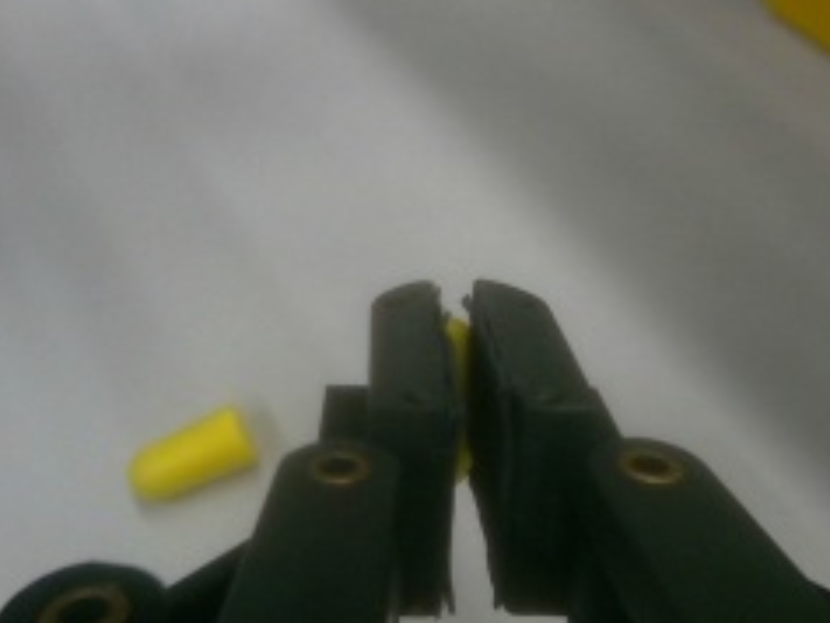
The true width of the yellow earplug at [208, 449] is 1 cm.
